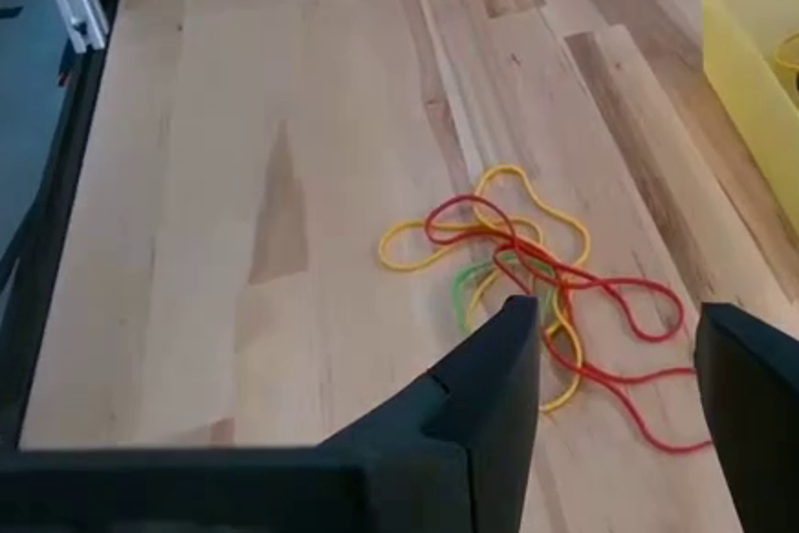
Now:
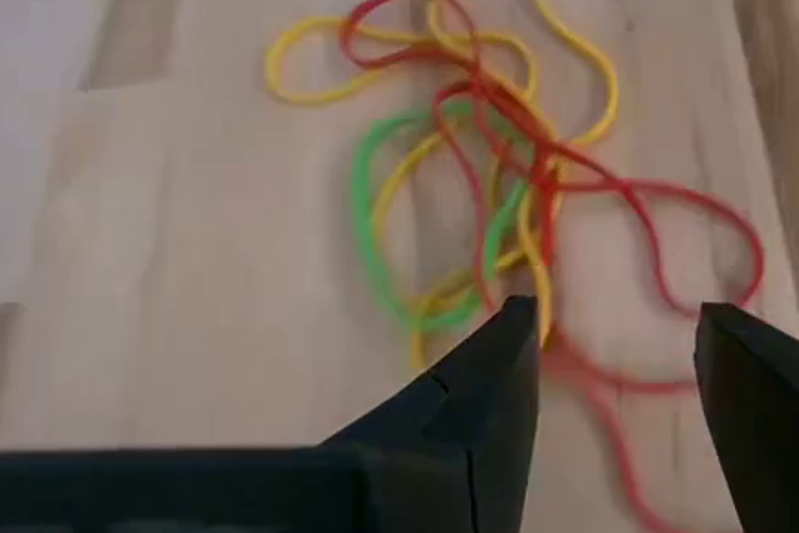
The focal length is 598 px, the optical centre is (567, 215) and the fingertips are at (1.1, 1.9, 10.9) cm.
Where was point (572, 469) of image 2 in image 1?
[612, 431]
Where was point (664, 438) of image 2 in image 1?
[655, 403]
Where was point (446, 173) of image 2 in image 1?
[504, 291]
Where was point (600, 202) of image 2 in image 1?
[592, 292]
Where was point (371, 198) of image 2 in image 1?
[463, 313]
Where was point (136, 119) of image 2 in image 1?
[293, 296]
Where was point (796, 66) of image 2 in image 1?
[674, 212]
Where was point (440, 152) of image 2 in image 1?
[499, 282]
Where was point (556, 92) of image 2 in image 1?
[555, 242]
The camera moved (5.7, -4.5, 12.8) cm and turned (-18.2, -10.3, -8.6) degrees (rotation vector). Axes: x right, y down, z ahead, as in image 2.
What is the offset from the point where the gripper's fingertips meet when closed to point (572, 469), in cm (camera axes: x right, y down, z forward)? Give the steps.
Match in image 1: (612, 431)
Lens distortion: small
Without the rotation = (612, 431) rotated by (18.2, 10.3, 8.6) degrees = (699, 247)
Shift in y = 247 − 469 = -222 px
Pixels from centre = 247 − 215 = 32 px
Depth = (focal length × move down − pixels from centre × move ahead) / shift = (598 × (-4.5) − 32 × 12.8) / (-222) = (-2691 − 409.6) / (-222) = -3100.6 / (-222) = 14.0 cm
Right of the camera = (x − centre x) × depth / focal length = (572 − 567) × 14.0 / 598 = 0.1 cm
Down from the camera = (y − centre y) × depth / focal length = (469 − 215) × 14.0 / 598 = 5.9 cm
Offset = (right, down, depth) − fingertips = (0.1, 5.9, 14.0) − (1.1, 1.9, 10.9) = (-1.0, 4.0, 3.1) cm
Is that point where the fingertips would close? no
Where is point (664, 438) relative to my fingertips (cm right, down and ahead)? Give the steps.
Match in image 1: (655, 403)
Lens distortion: small
Without the rotation = (655, 403) rotated by (18.2, 10.3, 8.6) degrees = (747, 230)
Shift in y = 230 − 438 = -208 px
Pixels from centre = 230 − 215 = 15 px
Depth = (focal length × move down − pixels from centre × move ahead) / shift = (598 × (-4.5) − 15 × 12.8) / (-208) = (-2691 − 192) / (-208) = -2883 / (-208) = 13.9 cm
Right of the camera = (x − centre x) × depth / focal length = (664 − 567) × 13.9 / 598 = 2.3 cm
Down from the camera = (y − centre y) × depth / focal length = (438 − 215) × 13.9 / 598 = 5.2 cm
Offset = (right, down, depth) − fingertips = (2.3, 5.2, 13.9) − (1.1, 1.9, 10.9) = (1.2, 3.3, 3.0) cm
Is that point where the fingertips would close? no
